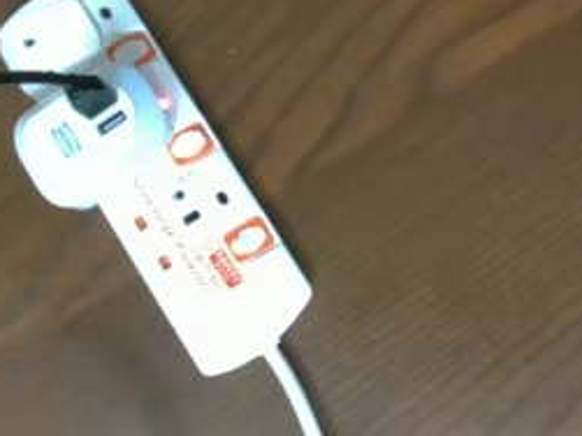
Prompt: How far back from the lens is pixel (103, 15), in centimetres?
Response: Around 36.3 cm.

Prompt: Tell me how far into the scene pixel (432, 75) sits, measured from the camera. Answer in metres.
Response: It's 0.383 m away.

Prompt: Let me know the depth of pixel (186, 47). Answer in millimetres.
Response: Approximately 385 mm.

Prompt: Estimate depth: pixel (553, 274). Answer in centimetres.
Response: 37.4 cm, roughly.

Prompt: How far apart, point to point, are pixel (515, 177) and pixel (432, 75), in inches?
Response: Straight line: 2.5 in.

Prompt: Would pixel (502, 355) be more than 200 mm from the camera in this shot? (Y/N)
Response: Y

